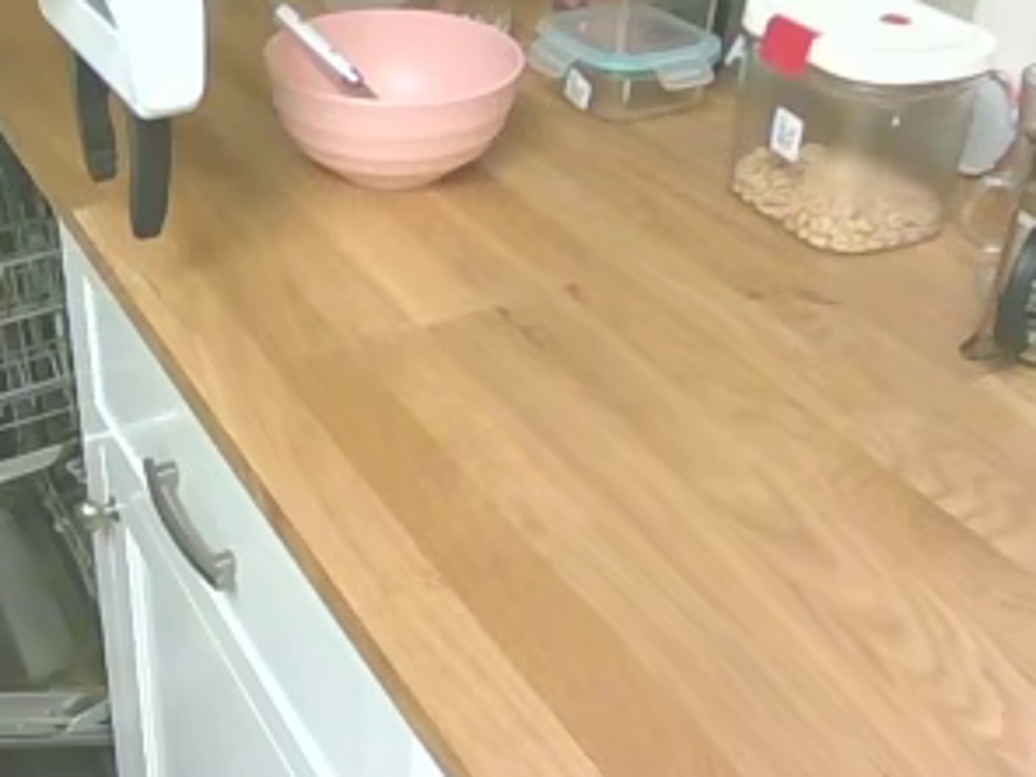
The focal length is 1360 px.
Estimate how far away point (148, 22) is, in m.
0.721
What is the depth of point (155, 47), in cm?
72.6
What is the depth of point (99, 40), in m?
0.783
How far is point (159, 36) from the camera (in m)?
0.726
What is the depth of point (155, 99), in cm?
73.8
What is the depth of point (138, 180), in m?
0.808
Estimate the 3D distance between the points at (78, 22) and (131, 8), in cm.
10.9
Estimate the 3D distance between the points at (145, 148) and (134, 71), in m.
0.077
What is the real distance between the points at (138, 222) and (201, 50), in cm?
13.5
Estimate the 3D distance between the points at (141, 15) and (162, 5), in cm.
1.3
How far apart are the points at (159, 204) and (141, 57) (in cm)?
12.6
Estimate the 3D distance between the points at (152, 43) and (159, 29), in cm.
0.8
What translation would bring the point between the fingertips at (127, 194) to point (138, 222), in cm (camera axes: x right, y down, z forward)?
1.3, 1.9, -4.3
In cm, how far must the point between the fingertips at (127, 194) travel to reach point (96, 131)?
5.0
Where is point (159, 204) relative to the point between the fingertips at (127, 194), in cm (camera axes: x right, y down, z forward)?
2.6, 0.8, -4.3
